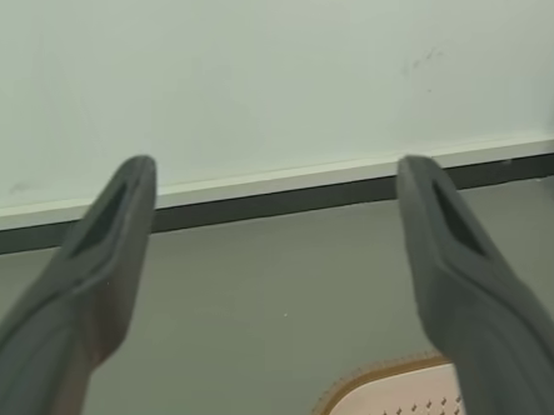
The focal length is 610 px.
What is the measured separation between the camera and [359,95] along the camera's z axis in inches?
28.62

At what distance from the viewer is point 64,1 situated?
60.1 cm

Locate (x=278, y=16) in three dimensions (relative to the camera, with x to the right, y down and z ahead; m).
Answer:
(0.003, -0.210, 0.649)

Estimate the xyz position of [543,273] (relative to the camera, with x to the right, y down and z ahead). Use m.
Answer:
(0.318, 0.078, 0.722)

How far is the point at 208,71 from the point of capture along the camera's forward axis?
2.212 feet

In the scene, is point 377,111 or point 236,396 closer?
point 236,396

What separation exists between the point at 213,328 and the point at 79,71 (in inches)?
12.60

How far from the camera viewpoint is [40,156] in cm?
70.6

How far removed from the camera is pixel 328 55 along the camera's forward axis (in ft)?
2.254

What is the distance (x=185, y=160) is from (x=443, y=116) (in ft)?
1.089

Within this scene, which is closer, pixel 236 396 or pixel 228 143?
pixel 236 396

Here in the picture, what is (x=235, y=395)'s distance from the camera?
62.2 centimetres

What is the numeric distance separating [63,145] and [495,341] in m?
0.687

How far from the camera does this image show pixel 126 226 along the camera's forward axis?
0.312ft

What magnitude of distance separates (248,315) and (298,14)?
13.51 inches

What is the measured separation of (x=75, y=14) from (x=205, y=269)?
0.334 metres

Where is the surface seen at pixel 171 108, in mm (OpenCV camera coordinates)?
(-121, -116, 696)

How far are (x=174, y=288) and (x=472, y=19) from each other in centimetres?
47.5

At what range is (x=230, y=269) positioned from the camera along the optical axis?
2.456 ft

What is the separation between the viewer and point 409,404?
499 mm
